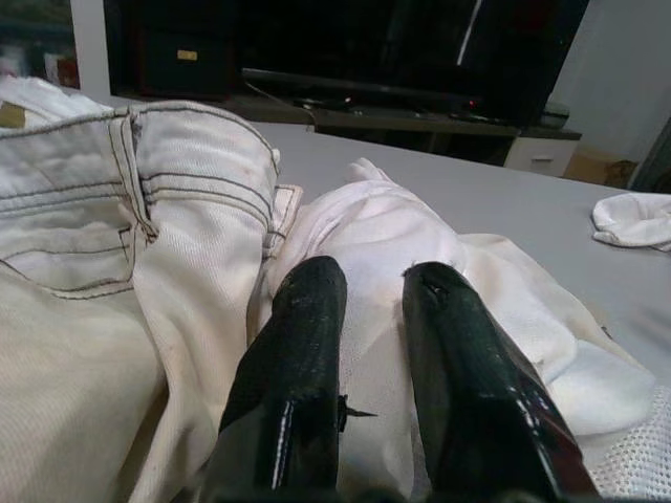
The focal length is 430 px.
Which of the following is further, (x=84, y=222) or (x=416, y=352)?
(x=84, y=222)

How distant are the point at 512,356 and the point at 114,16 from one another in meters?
1.294

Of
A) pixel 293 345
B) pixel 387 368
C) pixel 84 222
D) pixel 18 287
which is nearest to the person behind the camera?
pixel 293 345

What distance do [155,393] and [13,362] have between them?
0.036 meters

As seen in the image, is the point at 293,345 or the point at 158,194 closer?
the point at 293,345

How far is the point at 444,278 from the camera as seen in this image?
0.086 m

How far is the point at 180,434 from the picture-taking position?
4.69 inches

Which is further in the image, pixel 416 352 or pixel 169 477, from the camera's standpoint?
pixel 169 477

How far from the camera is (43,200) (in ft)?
0.588

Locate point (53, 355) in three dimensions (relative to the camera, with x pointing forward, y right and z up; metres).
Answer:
(0.107, -0.074, -0.026)

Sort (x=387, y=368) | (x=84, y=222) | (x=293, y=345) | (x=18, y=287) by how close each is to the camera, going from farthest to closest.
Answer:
(x=84, y=222) > (x=18, y=287) > (x=387, y=368) > (x=293, y=345)

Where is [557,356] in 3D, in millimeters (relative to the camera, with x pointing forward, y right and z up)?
(112, 55, -27)

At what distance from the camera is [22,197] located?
0.594 feet

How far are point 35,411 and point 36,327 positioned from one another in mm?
30

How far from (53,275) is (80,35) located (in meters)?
1.112

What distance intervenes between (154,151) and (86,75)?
3.668 feet

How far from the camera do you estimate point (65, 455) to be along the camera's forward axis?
0.300 ft

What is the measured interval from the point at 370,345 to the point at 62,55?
4.278 ft

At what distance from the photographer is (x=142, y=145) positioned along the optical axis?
0.516ft

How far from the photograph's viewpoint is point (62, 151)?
0.179m

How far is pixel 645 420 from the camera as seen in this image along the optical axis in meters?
0.120

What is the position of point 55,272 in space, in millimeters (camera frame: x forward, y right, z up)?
(154, -105, -7)

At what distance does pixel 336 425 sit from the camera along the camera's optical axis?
70mm
